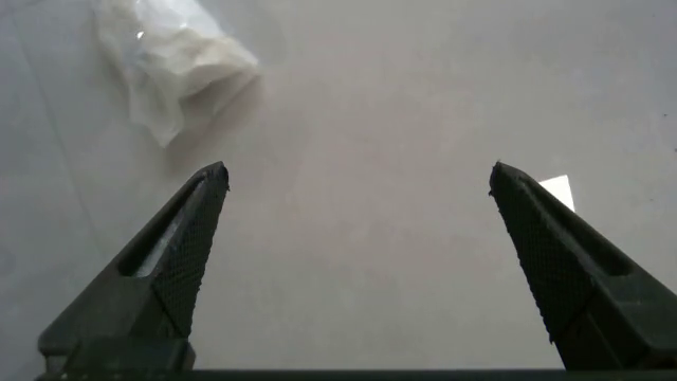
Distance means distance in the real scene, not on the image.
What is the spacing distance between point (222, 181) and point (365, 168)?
0.18 m

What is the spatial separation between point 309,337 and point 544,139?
27.9 cm

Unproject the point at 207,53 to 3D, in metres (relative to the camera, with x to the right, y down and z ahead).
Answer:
(-0.106, -0.112, 0.279)

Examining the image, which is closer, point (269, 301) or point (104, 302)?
point (104, 302)

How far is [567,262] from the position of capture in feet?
0.33

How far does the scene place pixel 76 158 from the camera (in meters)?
0.32

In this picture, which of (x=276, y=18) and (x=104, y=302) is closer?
(x=104, y=302)

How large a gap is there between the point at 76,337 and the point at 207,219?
61 mm

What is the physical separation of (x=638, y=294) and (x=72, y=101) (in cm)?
40.0

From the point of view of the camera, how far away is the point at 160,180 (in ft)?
1.04

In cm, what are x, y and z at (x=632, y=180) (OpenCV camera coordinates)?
(24.0, -0.7, 27.5)

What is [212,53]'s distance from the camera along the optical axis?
11.10 inches

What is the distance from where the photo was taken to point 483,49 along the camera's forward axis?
0.28 meters

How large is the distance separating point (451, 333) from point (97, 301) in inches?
11.87

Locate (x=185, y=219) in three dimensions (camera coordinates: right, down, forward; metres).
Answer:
(-0.051, 0.010, 0.115)

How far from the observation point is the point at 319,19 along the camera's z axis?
296 millimetres

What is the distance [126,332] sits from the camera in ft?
0.25

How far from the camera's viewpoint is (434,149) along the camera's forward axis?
0.999ft

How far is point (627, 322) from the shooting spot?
8.0 centimetres

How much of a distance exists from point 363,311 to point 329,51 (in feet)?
0.80

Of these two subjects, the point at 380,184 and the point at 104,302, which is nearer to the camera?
the point at 104,302
